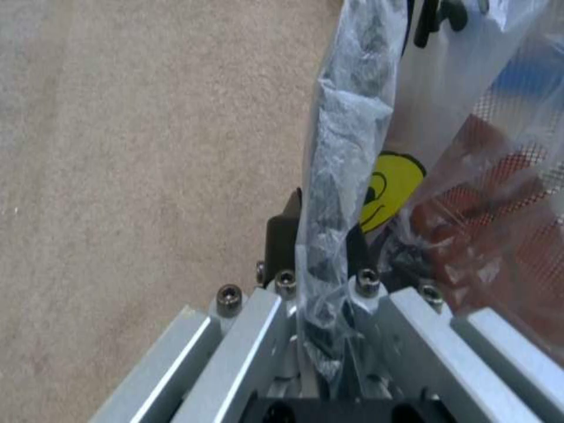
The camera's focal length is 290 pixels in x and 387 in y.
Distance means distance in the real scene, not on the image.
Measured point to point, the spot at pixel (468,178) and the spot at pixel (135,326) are 34.3 cm apart.
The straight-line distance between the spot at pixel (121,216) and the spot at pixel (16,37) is 28.5 cm.
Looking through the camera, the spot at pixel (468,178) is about 20.1 cm away.
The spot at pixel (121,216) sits 35.3 cm from the camera.
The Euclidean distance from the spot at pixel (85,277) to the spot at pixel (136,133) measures 15.1 cm.
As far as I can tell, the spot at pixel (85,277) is 33.3 cm from the camera.
